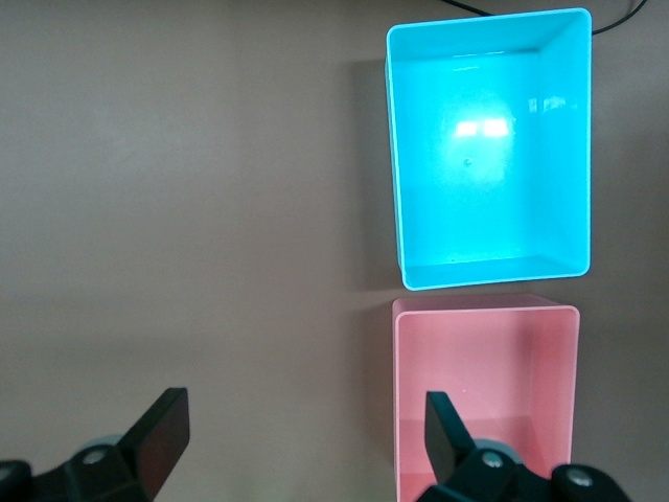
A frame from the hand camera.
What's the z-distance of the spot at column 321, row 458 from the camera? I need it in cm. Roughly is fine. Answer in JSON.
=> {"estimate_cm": 66}
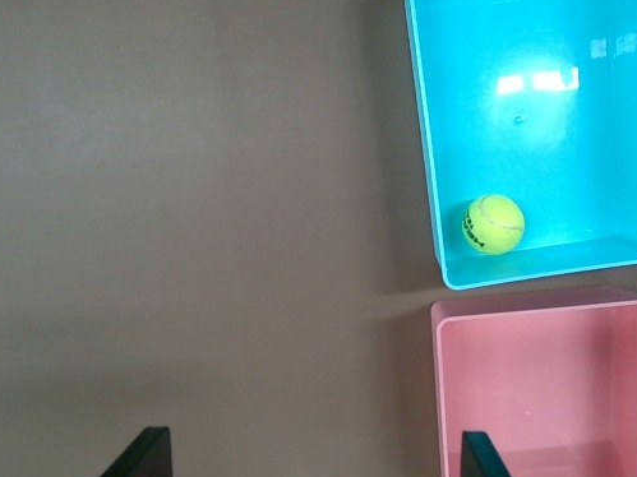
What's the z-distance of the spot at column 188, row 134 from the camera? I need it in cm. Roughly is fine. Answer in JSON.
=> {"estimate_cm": 58}
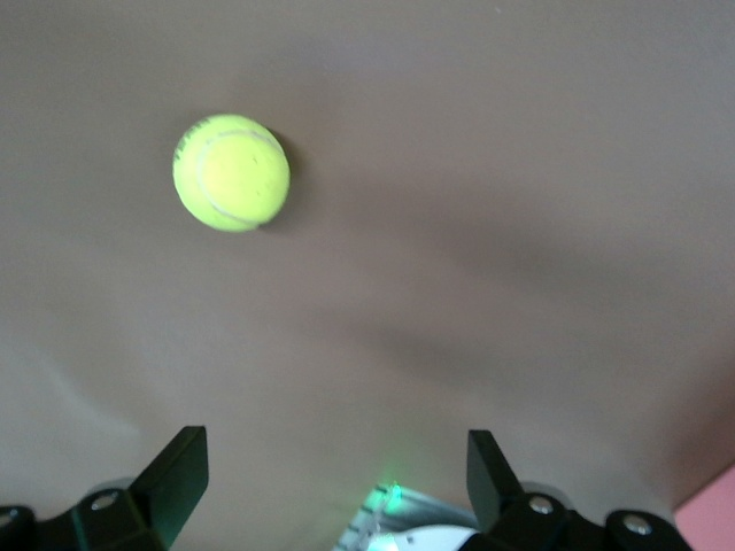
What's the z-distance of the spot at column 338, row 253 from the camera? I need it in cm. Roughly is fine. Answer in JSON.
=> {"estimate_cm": 31}
